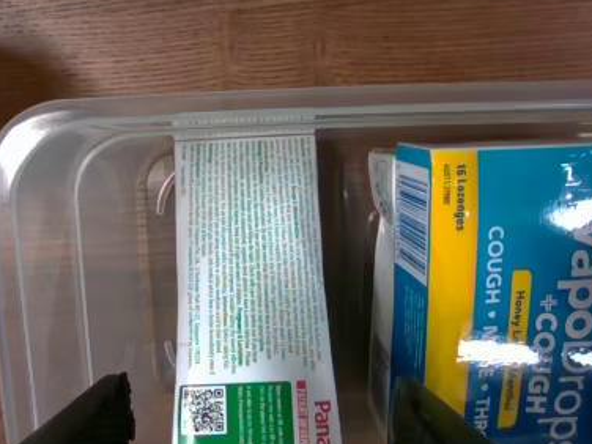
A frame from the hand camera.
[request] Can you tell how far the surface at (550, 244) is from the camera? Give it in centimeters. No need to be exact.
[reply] 14 centimeters
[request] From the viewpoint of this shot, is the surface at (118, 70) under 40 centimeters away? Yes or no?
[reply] yes
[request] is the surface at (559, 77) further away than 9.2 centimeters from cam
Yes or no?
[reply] yes
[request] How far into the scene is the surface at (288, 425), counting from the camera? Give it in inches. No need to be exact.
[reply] 6 inches
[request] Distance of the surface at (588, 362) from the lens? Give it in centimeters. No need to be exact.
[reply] 15 centimeters
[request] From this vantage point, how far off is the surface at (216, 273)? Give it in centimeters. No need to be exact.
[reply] 16 centimeters
